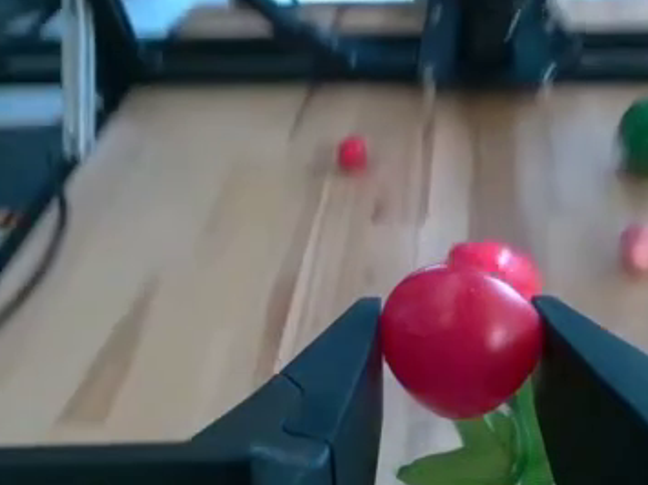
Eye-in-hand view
**Question:** What distance is there between the point at (371, 361) and the point at (61, 186)? Measure in centimeters.
**Answer:** 51.9

**Question:** What depth does the camera see the point at (371, 361) at? Measure in centimeters.
**Answer:** 8.6

**Question:** From the point at (358, 374), how far is the point at (238, 141)? Measure in centimeters.
**Answer:** 49.2

**Question:** Quick one: depth of the point at (517, 92)? Measure in centimeters.
**Answer:** 53.6

**Question:** am i right that the point at (470, 356) is further from camera than the point at (238, 141)
**Answer:** Nope.

**Question:** Is the point at (61, 186) farther from the camera than the point at (358, 374)?
**Answer:** Yep.

**Question:** If I'm looking through this camera, how far away is the point at (557, 431)? Measure in centimeters.
**Answer:** 8.6

